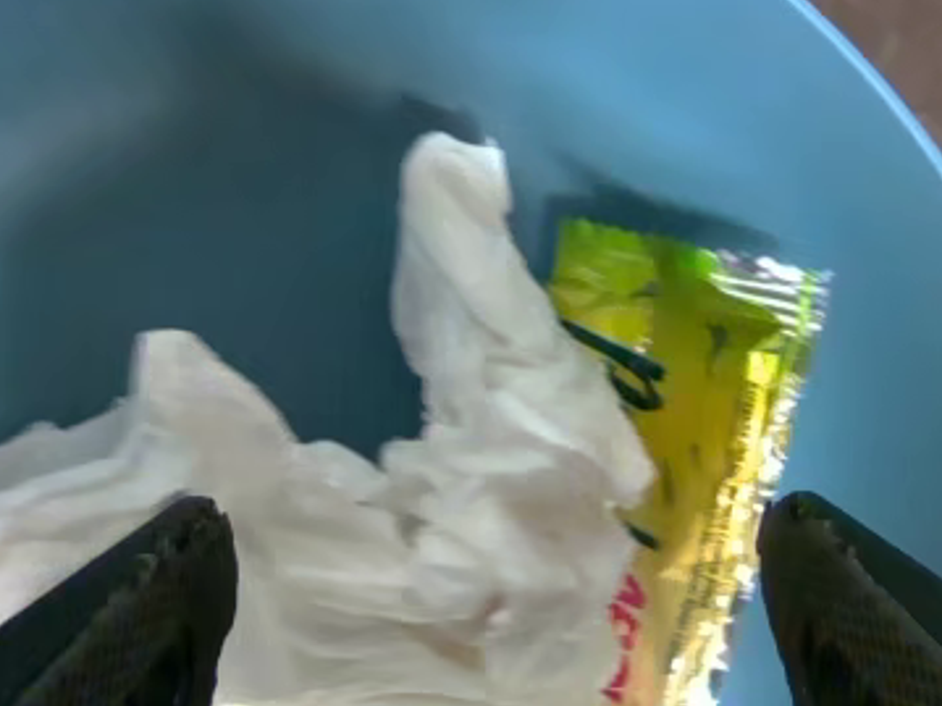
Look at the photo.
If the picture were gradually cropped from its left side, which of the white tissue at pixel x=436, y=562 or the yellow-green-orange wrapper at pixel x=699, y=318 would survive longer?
The yellow-green-orange wrapper
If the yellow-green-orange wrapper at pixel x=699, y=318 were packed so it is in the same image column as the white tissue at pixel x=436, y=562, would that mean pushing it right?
No
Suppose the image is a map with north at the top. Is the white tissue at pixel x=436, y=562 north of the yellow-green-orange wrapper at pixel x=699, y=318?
No
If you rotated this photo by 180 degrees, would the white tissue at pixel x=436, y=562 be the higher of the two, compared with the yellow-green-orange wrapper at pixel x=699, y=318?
Yes
